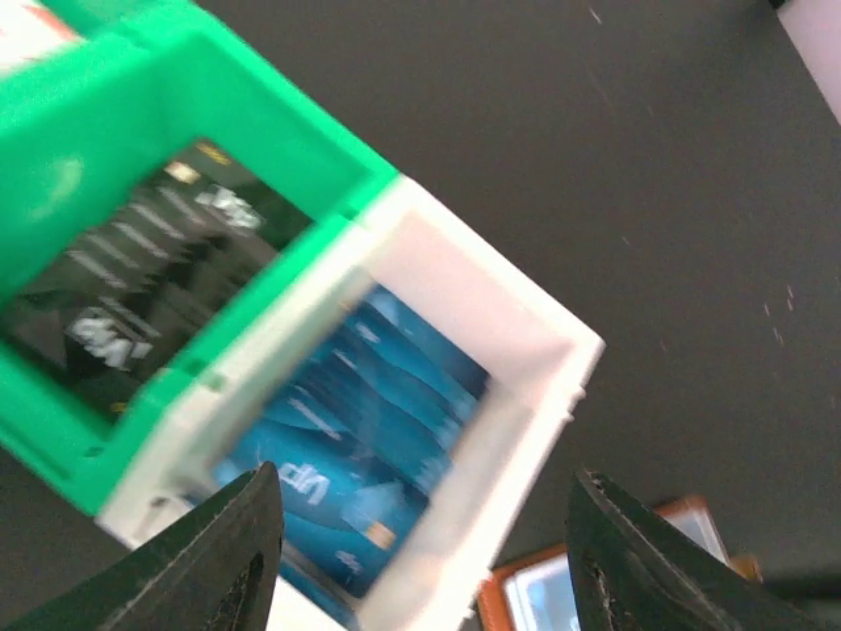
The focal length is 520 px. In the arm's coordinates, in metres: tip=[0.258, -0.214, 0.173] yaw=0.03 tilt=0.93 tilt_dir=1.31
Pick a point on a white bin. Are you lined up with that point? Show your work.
White bin: at (526, 329)
Where the gripper would land if lowered straight down: (304, 529)
Offset right in the image ~ 0.090 m
Offset up in the image ~ 0.089 m
Image right, in the arm's axes = (cos(yaw), sin(yaw)) = (cos(0.03), sin(0.03)) = (1.000, 0.030)
Image up, in the arm's axes = (-sin(yaw), cos(yaw)) = (-0.030, 1.000)
Move = offset right * image right + offset up * image up = 0.090 * (1.000, 0.030) + 0.089 * (-0.030, 1.000) = (0.087, 0.092) m
New position = tip + move = (0.258, -0.214) + (0.087, 0.092) = (0.345, -0.122) m
Length of the move = sqrt(0.087**2 + 0.092**2) = 0.127 m
Lined up (within 0.02 m)? 0.127 >= 0.02, so no
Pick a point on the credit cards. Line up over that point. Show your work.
Credit cards: at (348, 454)
Where the gripper would land if lowered straight down: (304, 529)
Offset right in the image ~ 0.016 m
Offset up in the image ~ 0.033 m
Image right, in the arm's axes = (cos(yaw), sin(yaw)) = (cos(0.03), sin(0.03)) = (1.000, 0.030)
Image up, in the arm's axes = (-sin(yaw), cos(yaw)) = (-0.030, 1.000)
Move = offset right * image right + offset up * image up = 0.016 * (1.000, 0.030) + 0.033 * (-0.030, 1.000) = (0.015, 0.033) m
New position = tip + move = (0.258, -0.214) + (0.015, 0.033) = (0.273, -0.181) m
Length of the move = sqrt(0.015**2 + 0.033**2) = 0.036 m
Lined up to begin with (within 0.02 m)? 0.036 >= 0.02, so no
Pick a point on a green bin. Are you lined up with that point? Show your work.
Green bin: at (197, 79)
Where the gripper would land if lowered straight down: (304, 529)
Offset right in the image ~ -0.077 m
Offset up in the image ~ 0.194 m
Image right, in the arm's axes = (cos(yaw), sin(yaw)) = (cos(0.03), sin(0.03)) = (1.000, 0.030)
Image up, in the arm's axes = (-sin(yaw), cos(yaw)) = (-0.030, 1.000)
Move = offset right * image right + offset up * image up = -0.077 * (1.000, 0.030) + 0.194 * (-0.030, 1.000) = (-0.083, 0.192) m
New position = tip + move = (0.258, -0.214) + (-0.083, 0.192) = (0.175, -0.022) m
Length of the move = sqrt((-0.083)**2 + 0.192**2) = 0.209 m
Lined up (within 0.02 m)? 0.209 >= 0.02, so no
